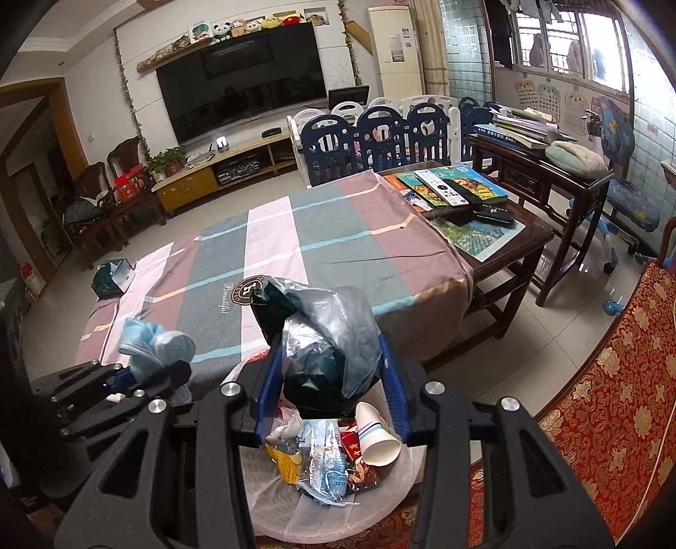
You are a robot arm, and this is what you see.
depth gap the point at (379, 255) vs the point at (337, 447) ... 0.178 m
greater camera distance (the point at (556, 259), the point at (253, 263)) ... the point at (556, 259)
the point at (227, 212) range from camera ... 2.009 m
the point at (547, 327)/the point at (253, 206) closer to camera ... the point at (547, 327)
